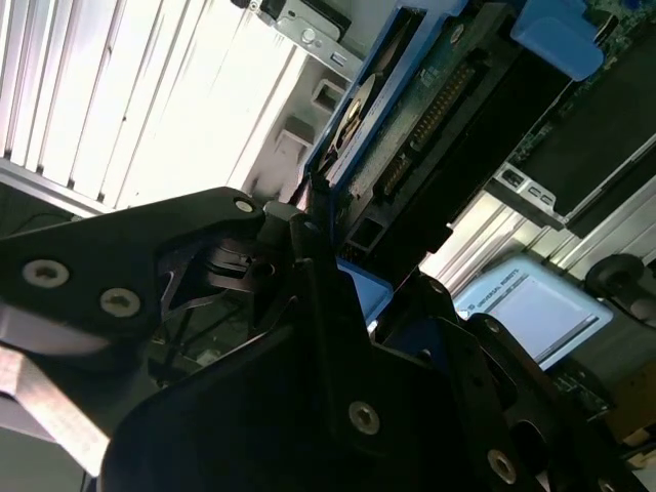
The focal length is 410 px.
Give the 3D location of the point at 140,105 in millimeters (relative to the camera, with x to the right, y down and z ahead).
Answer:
(-222, -167, 485)

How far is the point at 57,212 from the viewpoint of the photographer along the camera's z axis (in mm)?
1503

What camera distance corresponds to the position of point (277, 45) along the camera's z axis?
449 millimetres

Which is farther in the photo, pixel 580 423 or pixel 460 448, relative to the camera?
pixel 580 423

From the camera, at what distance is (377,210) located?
122mm

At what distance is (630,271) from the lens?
599 mm

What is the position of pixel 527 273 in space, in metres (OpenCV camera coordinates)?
(0.286, 0.041, 0.574)

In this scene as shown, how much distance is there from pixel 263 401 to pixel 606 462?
0.075 meters

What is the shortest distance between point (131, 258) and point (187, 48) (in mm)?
450

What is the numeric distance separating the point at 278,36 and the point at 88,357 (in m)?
0.453

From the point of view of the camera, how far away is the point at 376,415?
0.066 metres

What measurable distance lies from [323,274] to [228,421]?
4.0cm

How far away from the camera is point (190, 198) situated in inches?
3.96

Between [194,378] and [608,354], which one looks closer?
[194,378]

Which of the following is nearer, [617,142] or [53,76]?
[617,142]

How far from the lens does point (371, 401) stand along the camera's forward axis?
0.223 feet

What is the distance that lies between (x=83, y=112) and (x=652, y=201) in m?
0.751

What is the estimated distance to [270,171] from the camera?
520 millimetres

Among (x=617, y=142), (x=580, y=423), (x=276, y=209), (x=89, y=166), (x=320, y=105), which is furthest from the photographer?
(x=89, y=166)

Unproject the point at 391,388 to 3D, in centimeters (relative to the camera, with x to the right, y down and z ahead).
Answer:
(1.3, 2.9, 8.0)

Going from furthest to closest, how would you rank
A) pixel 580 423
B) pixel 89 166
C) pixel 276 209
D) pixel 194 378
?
1. pixel 89 166
2. pixel 276 209
3. pixel 580 423
4. pixel 194 378

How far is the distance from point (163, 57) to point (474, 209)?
0.433m

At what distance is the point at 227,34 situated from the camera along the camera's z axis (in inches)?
17.42
